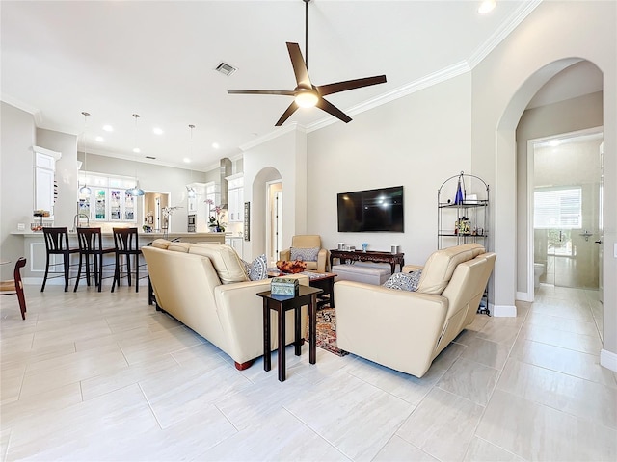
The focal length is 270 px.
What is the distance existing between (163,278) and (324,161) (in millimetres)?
3949

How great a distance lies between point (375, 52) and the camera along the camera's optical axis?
348 centimetres

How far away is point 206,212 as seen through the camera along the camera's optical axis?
938 cm

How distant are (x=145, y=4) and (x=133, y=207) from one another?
7161 millimetres

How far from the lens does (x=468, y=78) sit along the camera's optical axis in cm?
375

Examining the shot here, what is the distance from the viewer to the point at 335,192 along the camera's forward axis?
558 cm

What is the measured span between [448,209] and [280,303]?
127 inches

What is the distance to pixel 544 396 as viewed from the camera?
5.89 feet

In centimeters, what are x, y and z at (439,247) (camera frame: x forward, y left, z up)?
(407, -197, -25)

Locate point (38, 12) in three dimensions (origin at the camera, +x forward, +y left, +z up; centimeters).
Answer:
(281, 280, 227)

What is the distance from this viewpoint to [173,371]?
6.93 feet

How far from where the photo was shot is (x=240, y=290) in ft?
6.73

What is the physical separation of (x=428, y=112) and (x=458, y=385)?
3759mm

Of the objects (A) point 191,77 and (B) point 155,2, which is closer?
(B) point 155,2

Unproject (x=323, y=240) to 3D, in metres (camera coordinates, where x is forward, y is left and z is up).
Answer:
(5.81, -0.32, -0.20)

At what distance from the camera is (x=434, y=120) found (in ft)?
13.4

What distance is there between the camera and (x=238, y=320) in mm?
2041

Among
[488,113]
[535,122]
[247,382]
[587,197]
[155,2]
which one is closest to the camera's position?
[247,382]

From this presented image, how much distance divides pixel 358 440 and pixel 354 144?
186 inches

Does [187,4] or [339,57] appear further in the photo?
[339,57]

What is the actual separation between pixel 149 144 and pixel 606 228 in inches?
340

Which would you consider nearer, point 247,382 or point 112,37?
point 247,382

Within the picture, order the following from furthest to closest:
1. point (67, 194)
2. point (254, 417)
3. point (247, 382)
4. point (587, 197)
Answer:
point (67, 194) → point (587, 197) → point (247, 382) → point (254, 417)
